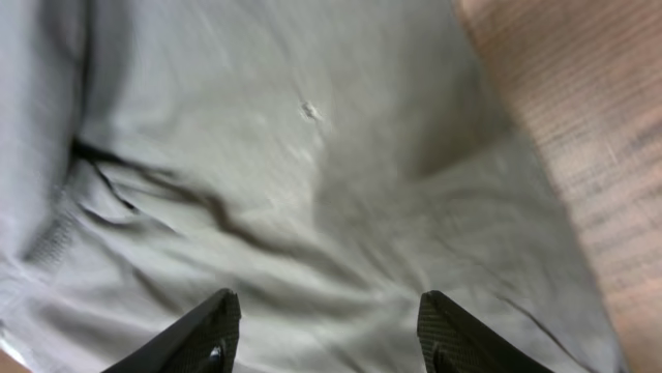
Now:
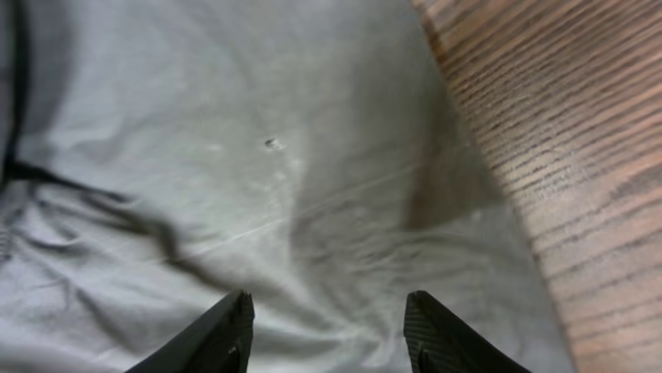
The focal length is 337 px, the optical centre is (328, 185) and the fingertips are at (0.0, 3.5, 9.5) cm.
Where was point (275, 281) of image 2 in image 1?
[317, 244]
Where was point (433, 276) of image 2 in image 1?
[465, 229]
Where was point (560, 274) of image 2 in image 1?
[587, 224]
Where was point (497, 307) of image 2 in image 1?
[526, 256]
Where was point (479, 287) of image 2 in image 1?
[508, 237]
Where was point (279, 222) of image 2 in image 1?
[319, 186]
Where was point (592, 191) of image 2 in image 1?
[613, 142]
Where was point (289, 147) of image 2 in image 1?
[323, 112]
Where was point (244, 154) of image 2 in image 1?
[284, 124]
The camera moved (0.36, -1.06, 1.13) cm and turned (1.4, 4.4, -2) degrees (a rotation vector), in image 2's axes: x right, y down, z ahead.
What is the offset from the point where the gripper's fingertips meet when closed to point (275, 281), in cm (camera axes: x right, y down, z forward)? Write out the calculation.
Same point in image 1: (317, 244)
Lens distortion: small
Without the rotation = (317, 244) rotated by (-1.4, -4.4, 2) degrees = (289, 252)
Shift in y = 252 - 281 = -29 px
Pixels from centre = 252 - 185 = 67 px
Depth = (focal length × move down - pixels from centre × move ahead) / shift = (337 × (-1.06) - 67 × 1.13) / (-29) = (-357.22 - 75.71) / (-29) = -432.93 / (-29) = 14.9 cm
Right of the camera = (x - centre x) × depth / focal length = (275 - 328) × 14.9 / 337 = -2.3 cm
Down from the camera = (y - centre y) × depth / focal length = (281 - 185) × 14.9 / 337 = 4.2 cm
From the fingertips = (right, down, depth) - fingertips = (-2.3, 4.2, 14.9) - (0.0, 3.5, 9.5) = (-2.3, 0.7, 5.4) cm
Between the fingers? no
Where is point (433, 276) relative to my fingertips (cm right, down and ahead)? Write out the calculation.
Same point in image 1: (465, 229)
Lens distortion: small
Without the rotation = (465, 229) rotated by (-1.4, -4.4, 2) degrees = (434, 240)
Shift in y = 240 - 276 = -36 px
Pixels from centre = 240 - 185 = 55 px
Depth = (focal length × move down - pixels from centre × move ahead) / shift = (337 × (-1.06) - 55 × 1.13) / (-36) = (-357.22 - 62.15) / (-36) = -419.37 / (-36) = 11.6 cm
Right of the camera = (x - centre x) × depth / focal length = (433 - 328) × 11.6 / 337 = 3.6 cm
Down from the camera = (y - centre y) × depth / focal length = (276 - 185) × 11.6 / 337 = 3.1 cm
From the fingertips = (right, down, depth) - fingertips = (3.6, 3.1, 11.6) - (0.0, 3.5, 9.5) = (3.6, -0.4, 2.1) cm
Between the fingers? no
